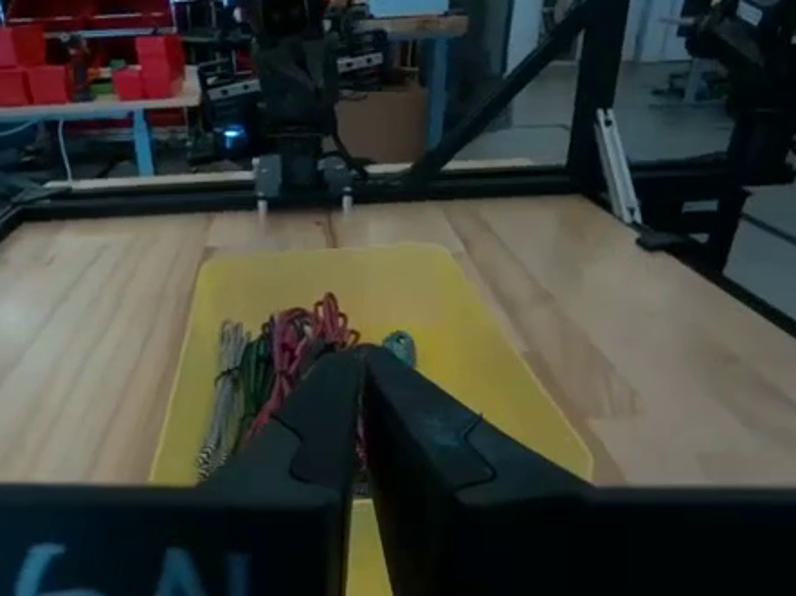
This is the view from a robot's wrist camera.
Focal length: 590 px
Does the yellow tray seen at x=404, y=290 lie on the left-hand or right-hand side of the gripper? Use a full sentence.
To line up with the yellow tray seen at x=404, y=290, the gripper must shift right.
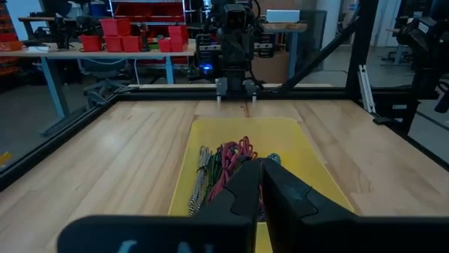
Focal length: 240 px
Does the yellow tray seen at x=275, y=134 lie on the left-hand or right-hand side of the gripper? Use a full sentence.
To line up with the yellow tray seen at x=275, y=134, the gripper must shift right.
